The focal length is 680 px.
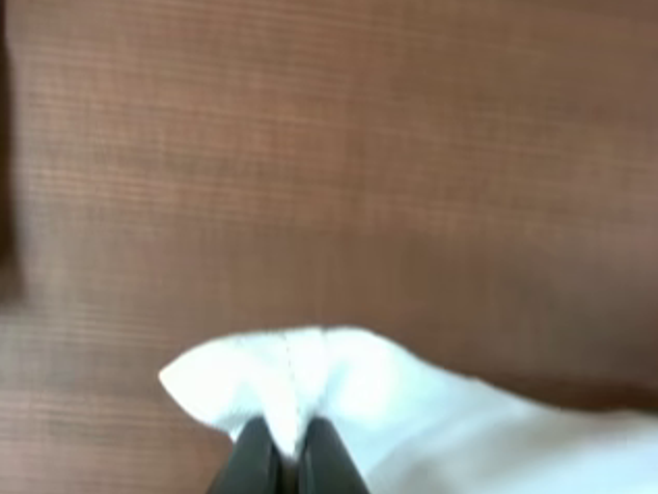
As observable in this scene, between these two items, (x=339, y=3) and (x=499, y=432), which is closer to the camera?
(x=499, y=432)

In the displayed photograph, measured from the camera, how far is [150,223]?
7.95 inches

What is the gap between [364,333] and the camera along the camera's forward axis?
20.7 cm

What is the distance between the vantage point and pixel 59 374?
0.192 meters

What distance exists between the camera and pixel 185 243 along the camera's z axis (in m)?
0.203

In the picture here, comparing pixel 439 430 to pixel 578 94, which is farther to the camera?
pixel 578 94

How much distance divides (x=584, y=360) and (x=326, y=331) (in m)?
0.082

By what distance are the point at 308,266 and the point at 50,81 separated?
9.8 centimetres

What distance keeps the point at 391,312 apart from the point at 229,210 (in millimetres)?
59

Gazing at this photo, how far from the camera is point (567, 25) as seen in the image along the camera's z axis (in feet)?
0.763

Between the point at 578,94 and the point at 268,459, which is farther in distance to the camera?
the point at 578,94

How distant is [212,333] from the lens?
0.658 feet

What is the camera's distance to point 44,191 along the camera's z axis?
0.198 meters

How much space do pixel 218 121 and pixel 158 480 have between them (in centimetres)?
10.8

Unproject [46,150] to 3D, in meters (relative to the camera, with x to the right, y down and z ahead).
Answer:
(-0.086, -0.029, 0.200)

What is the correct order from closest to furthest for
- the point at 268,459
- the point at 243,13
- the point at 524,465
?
the point at 268,459 → the point at 524,465 → the point at 243,13

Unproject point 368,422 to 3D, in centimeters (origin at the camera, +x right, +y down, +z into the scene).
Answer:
(1.1, 4.9, 19.2)

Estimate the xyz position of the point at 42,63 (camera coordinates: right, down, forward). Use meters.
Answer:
(-0.090, -0.057, 0.203)

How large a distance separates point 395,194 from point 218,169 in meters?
0.056

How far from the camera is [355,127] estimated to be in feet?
0.708

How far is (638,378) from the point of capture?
0.219m

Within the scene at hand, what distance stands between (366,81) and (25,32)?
0.109 metres

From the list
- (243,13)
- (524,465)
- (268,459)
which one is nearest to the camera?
(268,459)
